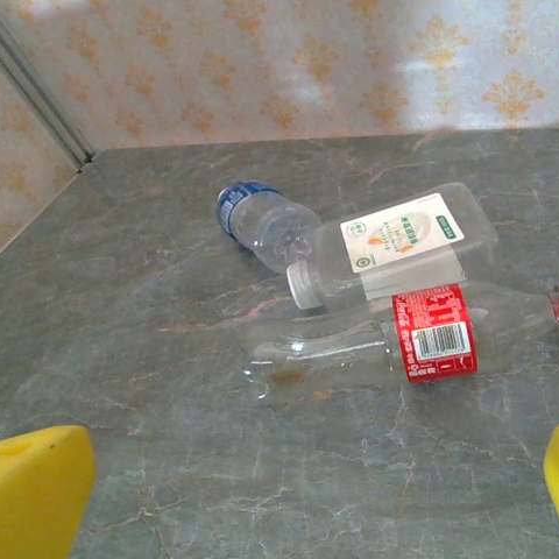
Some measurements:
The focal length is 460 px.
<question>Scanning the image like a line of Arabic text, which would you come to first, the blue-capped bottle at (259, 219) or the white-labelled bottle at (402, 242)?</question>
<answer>The white-labelled bottle</answer>
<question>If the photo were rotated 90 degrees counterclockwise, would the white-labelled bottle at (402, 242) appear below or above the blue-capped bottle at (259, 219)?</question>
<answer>Above</answer>
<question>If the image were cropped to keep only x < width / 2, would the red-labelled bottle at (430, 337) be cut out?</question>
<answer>Yes</answer>
